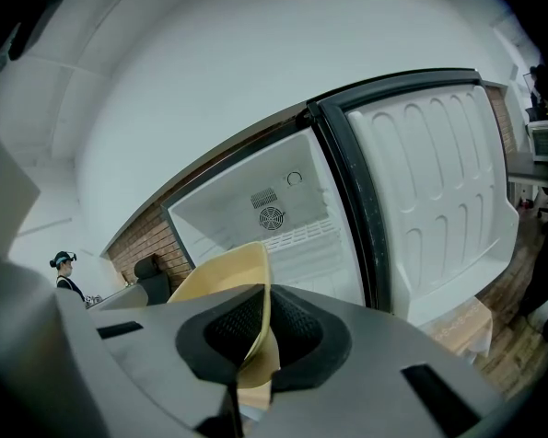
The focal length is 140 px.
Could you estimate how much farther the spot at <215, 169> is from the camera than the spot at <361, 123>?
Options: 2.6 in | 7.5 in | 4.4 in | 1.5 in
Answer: 4.4 in
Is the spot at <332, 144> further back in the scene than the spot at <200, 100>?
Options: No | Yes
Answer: No
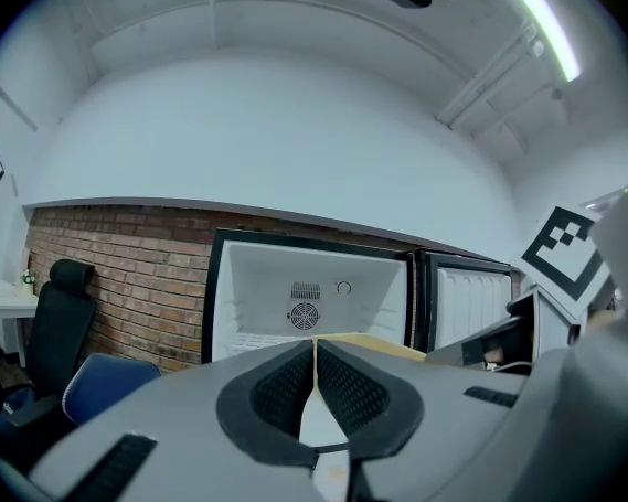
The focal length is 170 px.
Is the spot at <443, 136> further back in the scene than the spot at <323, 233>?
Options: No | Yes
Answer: Yes
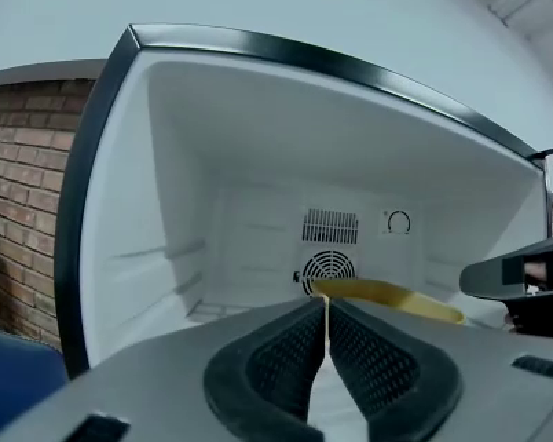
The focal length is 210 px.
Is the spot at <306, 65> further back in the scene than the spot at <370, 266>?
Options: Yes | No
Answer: No
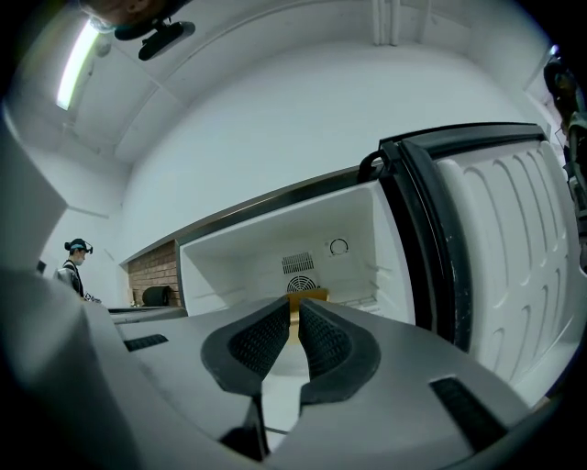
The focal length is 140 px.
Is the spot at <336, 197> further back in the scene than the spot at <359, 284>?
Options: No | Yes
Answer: No
